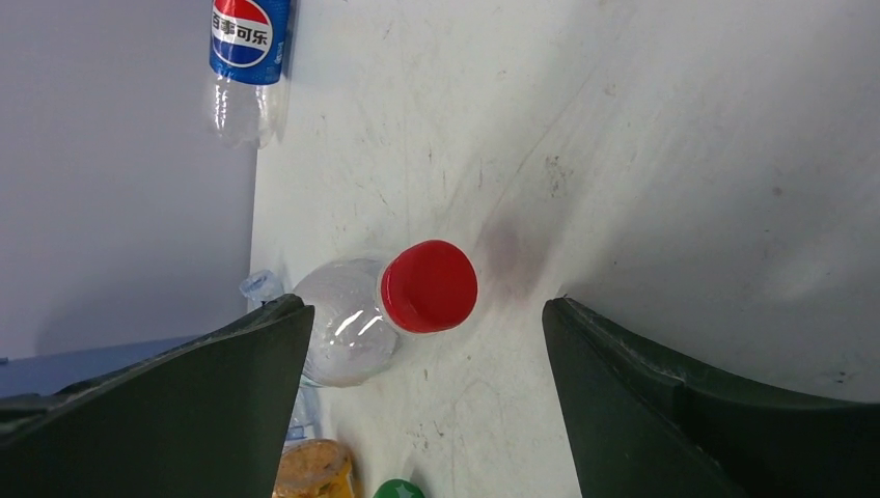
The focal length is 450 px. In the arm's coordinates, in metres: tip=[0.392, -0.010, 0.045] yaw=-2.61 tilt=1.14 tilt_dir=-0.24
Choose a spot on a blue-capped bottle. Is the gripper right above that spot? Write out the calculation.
Blue-capped bottle: at (251, 23)
Where the gripper would land: (430, 303)
Error right in the image ≈ -0.246 m
Error up in the image ≈ 0.147 m
Image right, in the arm's axes = (cos(yaw), sin(yaw)) = (cos(-2.61), sin(-2.61)) = (-0.862, -0.507)
Image up, in the arm's axes = (-sin(yaw), cos(yaw)) = (0.507, -0.862)
Move = error right × image right + error up × image up = -0.246 × (-0.862, -0.507) + 0.147 × (0.507, -0.862) = (0.287, -0.002) m
Target = tip + move = (0.392, -0.010) + (0.287, -0.002) = (0.679, -0.012) m
Length of the move = √(0.287² + (-0.002)²) = 0.287 m
Lined up (within 0.02 m)? 0.287 ≥ 0.02, so no
